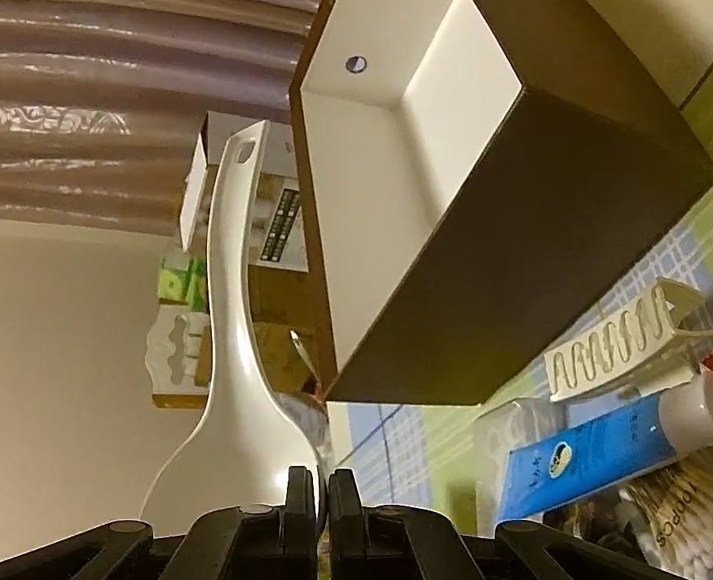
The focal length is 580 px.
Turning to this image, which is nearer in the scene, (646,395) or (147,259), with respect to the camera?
(646,395)

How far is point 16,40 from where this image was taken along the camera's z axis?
53.06 inches

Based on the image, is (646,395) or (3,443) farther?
(3,443)

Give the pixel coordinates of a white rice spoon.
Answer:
(234, 301)

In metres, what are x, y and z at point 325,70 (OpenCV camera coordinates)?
(-0.027, -0.206, 0.530)

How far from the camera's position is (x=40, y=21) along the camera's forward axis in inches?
51.75

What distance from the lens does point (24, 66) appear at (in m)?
1.43

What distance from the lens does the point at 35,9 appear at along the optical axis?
4.230 ft

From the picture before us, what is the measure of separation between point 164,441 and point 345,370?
169.2 cm

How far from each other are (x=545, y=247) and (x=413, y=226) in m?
0.26

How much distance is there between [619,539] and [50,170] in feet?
6.66

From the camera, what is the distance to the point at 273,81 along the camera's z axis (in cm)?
163.1

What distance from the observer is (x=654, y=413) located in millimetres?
199

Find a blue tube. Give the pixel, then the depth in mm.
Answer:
(597, 460), 221 mm

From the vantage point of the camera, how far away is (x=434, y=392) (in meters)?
0.34

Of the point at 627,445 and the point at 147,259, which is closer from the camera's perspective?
the point at 627,445

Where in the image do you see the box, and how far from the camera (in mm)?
(447,143), 476 mm

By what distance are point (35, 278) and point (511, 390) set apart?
2019 millimetres

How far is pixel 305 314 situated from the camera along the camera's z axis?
144.8 centimetres

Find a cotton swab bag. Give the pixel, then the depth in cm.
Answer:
(704, 527), 17.9 cm

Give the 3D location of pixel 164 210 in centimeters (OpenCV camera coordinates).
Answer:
(-69.8, -30.0, 207.3)
